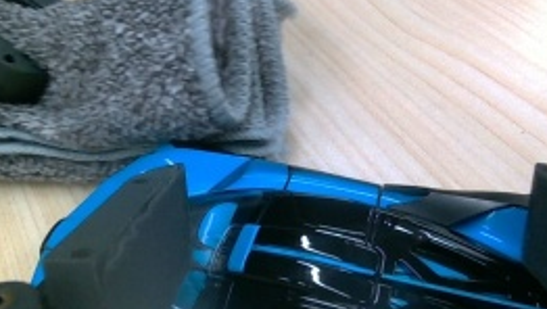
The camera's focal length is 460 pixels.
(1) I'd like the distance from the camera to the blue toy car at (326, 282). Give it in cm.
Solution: 9.0 cm
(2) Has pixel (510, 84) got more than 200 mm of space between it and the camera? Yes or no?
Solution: no
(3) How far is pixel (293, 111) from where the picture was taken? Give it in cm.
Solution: 16.9 cm
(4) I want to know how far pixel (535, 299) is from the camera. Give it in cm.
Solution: 7.8 cm
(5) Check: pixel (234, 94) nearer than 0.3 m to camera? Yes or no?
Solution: yes
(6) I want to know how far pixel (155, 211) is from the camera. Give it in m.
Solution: 0.077 m
